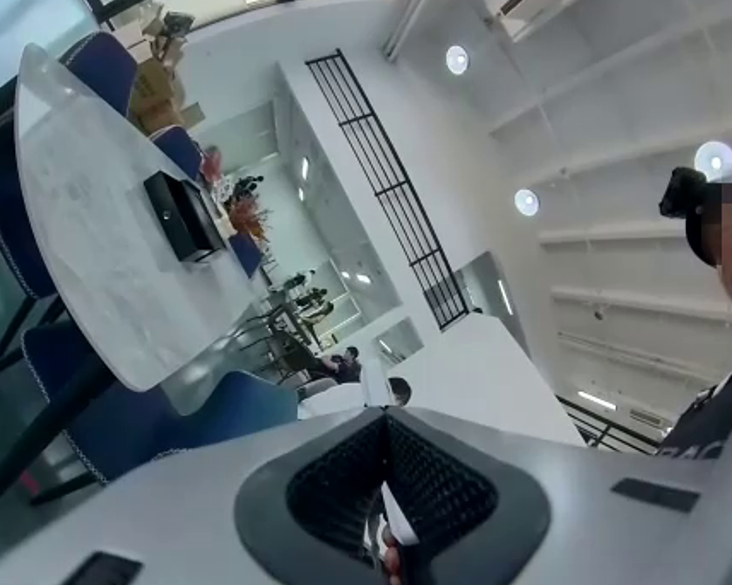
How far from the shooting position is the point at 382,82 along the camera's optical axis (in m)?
4.137

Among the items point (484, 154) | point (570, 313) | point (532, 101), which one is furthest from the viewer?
point (570, 313)

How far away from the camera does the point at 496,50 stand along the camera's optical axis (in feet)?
11.046

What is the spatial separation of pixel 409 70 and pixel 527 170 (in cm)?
323.2

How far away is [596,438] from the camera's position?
2890mm

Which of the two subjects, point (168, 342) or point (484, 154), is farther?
point (484, 154)

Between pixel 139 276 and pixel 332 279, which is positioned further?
pixel 332 279

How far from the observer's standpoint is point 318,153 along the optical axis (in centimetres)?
442.7

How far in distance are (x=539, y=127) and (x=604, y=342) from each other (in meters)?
5.136

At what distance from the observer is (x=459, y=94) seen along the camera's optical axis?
4377 millimetres

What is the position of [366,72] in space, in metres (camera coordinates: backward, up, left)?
(-4.043, 4.229, 0.028)

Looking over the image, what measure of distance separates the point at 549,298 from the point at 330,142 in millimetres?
6183

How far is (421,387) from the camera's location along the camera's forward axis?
391.7cm

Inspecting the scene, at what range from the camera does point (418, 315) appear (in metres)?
5.175

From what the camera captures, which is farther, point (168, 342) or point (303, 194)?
point (303, 194)

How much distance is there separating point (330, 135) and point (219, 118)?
7.885ft

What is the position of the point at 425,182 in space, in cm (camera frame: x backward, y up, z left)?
(-466.8, 213.4, -113.1)

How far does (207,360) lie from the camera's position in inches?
77.09

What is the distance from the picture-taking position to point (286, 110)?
15.106 feet

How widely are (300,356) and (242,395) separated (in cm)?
195.3

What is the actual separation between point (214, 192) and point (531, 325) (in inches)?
283.07

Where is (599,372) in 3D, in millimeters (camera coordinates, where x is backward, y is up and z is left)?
(-5167, -2156, -5997)

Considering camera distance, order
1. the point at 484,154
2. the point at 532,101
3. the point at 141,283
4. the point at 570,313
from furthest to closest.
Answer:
1. the point at 570,313
2. the point at 484,154
3. the point at 532,101
4. the point at 141,283
